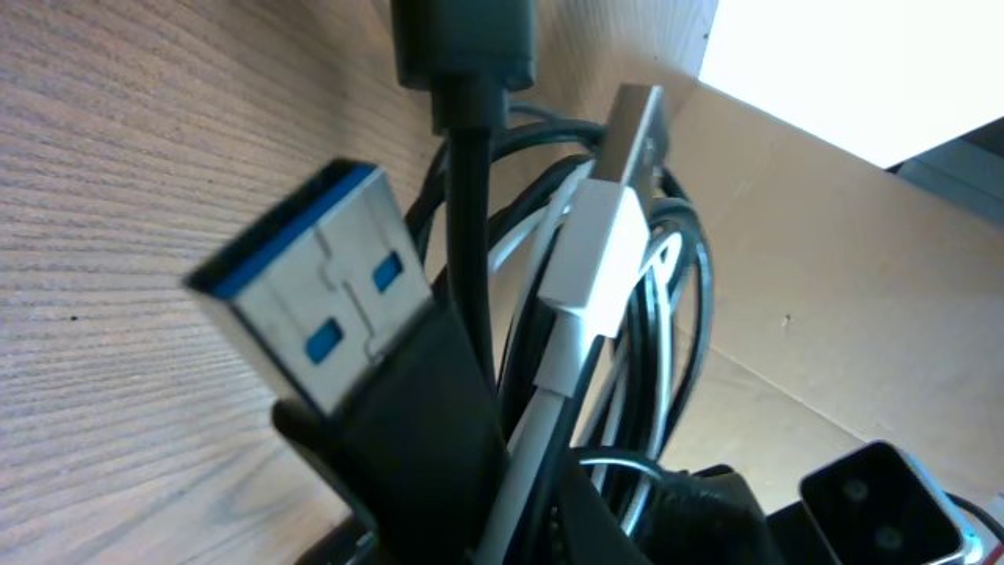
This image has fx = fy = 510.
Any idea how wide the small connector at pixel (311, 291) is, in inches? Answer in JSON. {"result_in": 0.7}
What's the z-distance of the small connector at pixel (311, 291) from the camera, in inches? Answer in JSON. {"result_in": 1.8}
